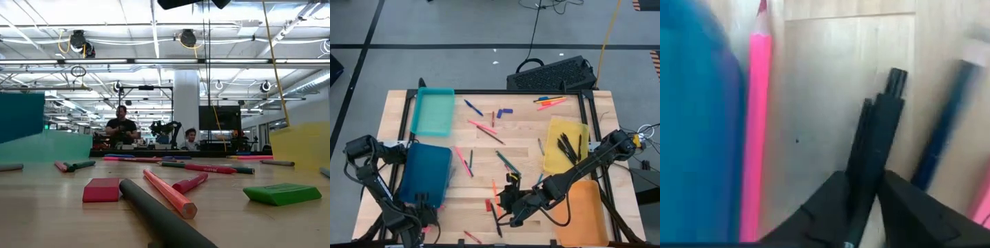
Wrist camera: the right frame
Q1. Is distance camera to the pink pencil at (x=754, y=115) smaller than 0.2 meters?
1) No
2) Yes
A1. 2

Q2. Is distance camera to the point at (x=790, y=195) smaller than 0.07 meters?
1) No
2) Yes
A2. 1

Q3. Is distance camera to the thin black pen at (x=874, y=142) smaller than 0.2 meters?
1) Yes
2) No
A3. 1

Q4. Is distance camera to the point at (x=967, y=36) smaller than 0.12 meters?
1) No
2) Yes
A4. 2

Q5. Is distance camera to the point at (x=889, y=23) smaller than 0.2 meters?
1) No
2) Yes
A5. 2

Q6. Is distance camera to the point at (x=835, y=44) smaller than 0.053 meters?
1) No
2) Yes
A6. 1

